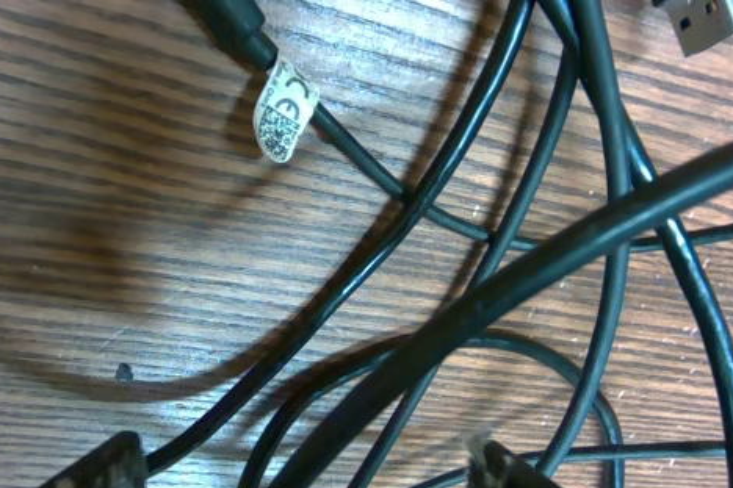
<question>In the gripper frame, how far must I translate up or down so I'm aligned with the white tag?</question>
<answer>Up: 2.4 inches</answer>
<question>how far ahead of the gripper tips is the small plug at (x=716, y=25) along its axis</question>
<answer>1.7 inches</answer>
<question>What is the depth gap between the gripper fingertips and the white tag, along the approach direction only?</question>
<answer>1.1 inches</answer>
<question>what sideways move puts the gripper in line with the small plug at (x=716, y=25)?</question>
<answer>Right: 3.2 inches</answer>
<question>In the wrist image, what vertical offset does the small plug at (x=716, y=25) have from the end effector's pointing axis?</question>
<answer>Up: 2.9 inches</answer>
